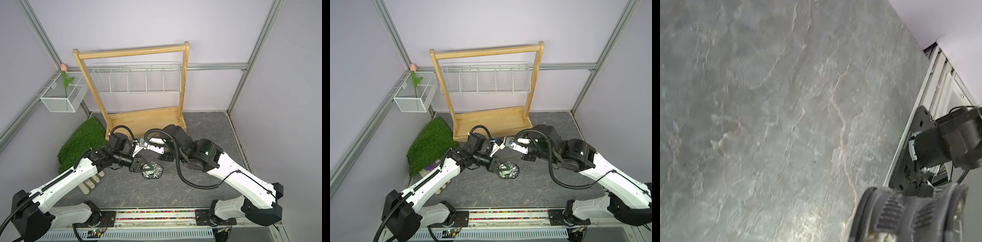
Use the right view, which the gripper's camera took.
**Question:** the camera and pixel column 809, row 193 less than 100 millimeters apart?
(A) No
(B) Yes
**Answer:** A

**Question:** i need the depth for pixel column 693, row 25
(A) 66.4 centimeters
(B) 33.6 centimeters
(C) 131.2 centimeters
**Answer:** B

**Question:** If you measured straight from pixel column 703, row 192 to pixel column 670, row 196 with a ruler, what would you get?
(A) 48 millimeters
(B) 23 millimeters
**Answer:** B

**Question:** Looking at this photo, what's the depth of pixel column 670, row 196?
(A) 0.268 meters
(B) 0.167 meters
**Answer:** A

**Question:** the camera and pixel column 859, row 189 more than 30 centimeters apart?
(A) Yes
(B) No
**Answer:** A

